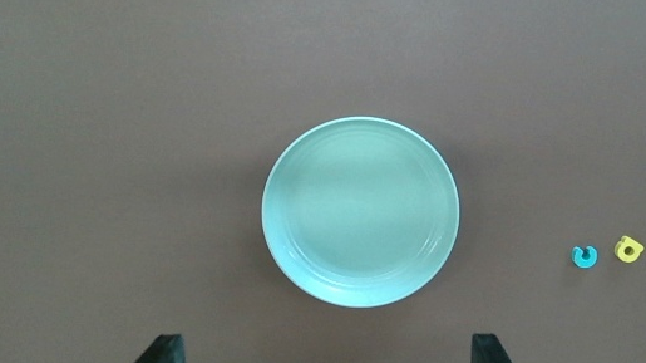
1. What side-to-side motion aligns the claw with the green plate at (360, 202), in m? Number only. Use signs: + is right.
0.010
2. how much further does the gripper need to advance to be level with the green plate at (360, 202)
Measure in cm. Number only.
34.5
